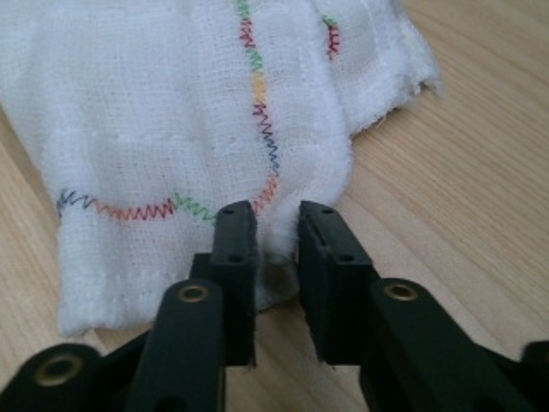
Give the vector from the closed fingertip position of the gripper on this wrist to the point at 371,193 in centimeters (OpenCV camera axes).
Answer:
(3.3, -1.1, 1.7)

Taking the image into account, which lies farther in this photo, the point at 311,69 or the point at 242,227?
the point at 311,69

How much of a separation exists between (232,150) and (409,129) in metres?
0.076

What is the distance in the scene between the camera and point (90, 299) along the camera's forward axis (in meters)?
0.082

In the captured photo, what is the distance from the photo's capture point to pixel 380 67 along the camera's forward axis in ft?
0.429

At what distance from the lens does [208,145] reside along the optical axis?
0.326ft

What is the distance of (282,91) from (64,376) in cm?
8.5

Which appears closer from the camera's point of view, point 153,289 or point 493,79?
point 153,289

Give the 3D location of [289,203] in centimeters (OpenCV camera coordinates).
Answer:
(0.4, -0.1, 10.0)

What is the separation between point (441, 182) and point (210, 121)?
0.083 meters

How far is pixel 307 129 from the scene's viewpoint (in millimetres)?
105

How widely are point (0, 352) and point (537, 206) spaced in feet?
0.568

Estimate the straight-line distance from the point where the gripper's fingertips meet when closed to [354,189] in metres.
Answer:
0.033

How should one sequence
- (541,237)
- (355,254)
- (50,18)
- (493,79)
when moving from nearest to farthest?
(355,254) → (50,18) → (541,237) → (493,79)

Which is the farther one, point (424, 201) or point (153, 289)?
point (424, 201)

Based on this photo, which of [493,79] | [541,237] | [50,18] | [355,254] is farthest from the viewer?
[493,79]

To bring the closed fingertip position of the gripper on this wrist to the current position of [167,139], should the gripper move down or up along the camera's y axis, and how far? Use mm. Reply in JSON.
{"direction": "up", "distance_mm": 24}

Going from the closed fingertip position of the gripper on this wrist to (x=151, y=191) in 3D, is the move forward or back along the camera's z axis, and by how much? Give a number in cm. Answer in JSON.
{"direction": "back", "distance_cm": 2.0}

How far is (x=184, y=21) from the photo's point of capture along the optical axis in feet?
0.343

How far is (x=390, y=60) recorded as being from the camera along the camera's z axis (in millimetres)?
132

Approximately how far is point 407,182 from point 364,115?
0.092 feet

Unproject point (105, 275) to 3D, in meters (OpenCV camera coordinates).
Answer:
(-0.040, 0.016, 0.085)

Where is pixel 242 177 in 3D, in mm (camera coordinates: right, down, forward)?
(-9, -8, 100)

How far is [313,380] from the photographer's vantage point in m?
0.102

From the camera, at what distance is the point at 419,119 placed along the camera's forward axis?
146 mm

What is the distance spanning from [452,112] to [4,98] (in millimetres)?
152

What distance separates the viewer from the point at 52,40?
0.096 meters
